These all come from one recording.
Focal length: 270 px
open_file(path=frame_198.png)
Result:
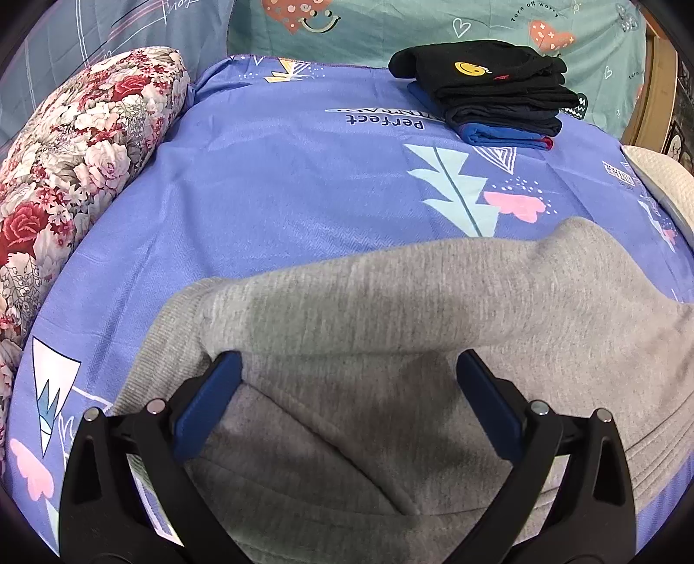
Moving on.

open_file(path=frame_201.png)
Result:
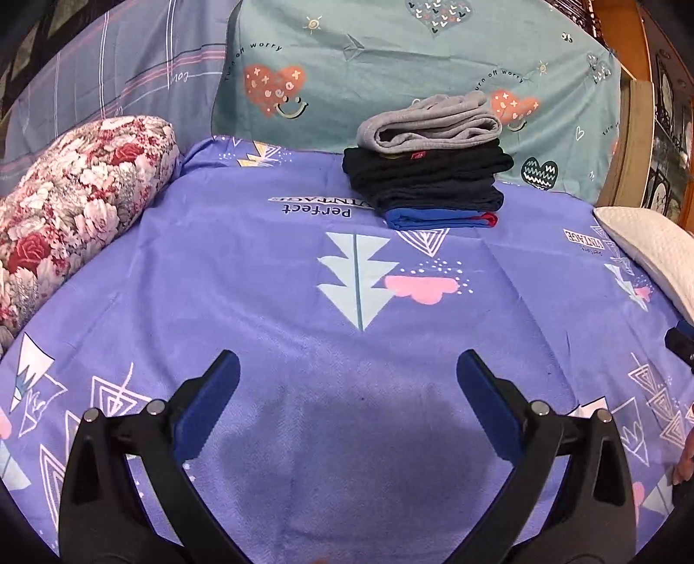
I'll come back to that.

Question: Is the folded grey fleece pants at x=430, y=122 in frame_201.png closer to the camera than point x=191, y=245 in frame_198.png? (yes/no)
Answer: no

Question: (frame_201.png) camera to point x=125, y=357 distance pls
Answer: 0.184 m

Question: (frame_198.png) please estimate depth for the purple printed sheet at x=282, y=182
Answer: 0.243 m

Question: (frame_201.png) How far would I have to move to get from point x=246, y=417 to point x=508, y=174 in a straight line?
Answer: 0.795 m

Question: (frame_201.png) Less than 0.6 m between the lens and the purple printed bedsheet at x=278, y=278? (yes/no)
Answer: yes

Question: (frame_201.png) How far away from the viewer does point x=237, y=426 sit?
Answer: 0.158 m

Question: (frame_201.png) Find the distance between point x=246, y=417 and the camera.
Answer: 0.166 m

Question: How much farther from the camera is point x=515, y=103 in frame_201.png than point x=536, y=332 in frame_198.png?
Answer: 0.368 m

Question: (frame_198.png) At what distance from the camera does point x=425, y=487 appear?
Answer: 0.082 m

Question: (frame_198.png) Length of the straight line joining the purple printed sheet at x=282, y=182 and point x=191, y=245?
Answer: 0.105 m

